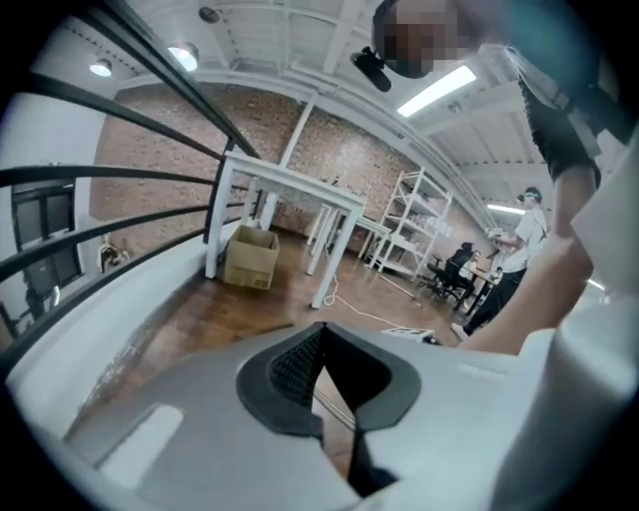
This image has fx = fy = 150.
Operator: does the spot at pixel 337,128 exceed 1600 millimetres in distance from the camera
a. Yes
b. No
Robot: a
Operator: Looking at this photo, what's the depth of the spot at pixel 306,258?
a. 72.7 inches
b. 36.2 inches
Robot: a
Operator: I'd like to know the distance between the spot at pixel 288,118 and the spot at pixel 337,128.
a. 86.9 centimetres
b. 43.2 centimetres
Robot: a
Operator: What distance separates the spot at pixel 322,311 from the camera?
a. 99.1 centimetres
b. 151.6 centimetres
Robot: a
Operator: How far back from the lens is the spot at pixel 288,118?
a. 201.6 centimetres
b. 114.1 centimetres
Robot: a
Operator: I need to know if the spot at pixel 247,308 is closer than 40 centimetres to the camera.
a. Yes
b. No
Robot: b
